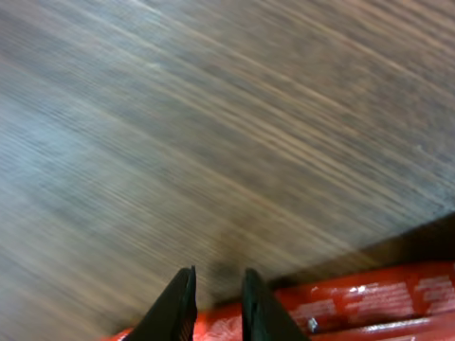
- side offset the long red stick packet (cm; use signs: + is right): +6.3
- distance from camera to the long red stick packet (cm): 8.3
